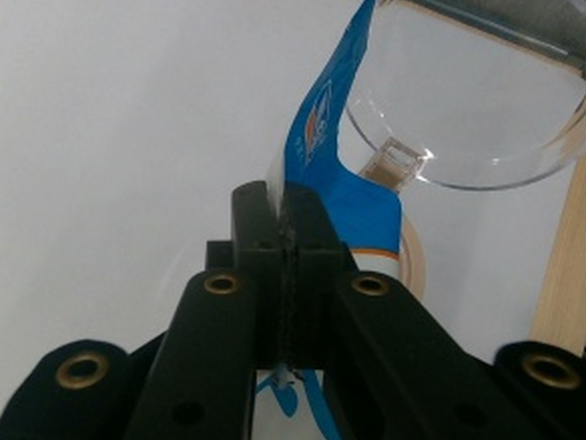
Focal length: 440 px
Operator: Which is the closer of the two, pixel (x=265, y=19) or pixel (x=289, y=330)?
Robot: pixel (x=289, y=330)
Operator: Of pixel (x=464, y=268) and pixel (x=352, y=356), which sits deeper in the scene?
Robot: pixel (x=464, y=268)
Operator: How far is pixel (x=564, y=248) from where the picture was taken, in inches?
Robot: 12.1
Operator: Quick check: how far is pixel (x=464, y=268) from pixel (x=426, y=352), in inches?
Robot: 9.4
Operator: Guess how far pixel (x=426, y=352) is from the lens. I need it in inches.
Robot: 2.6
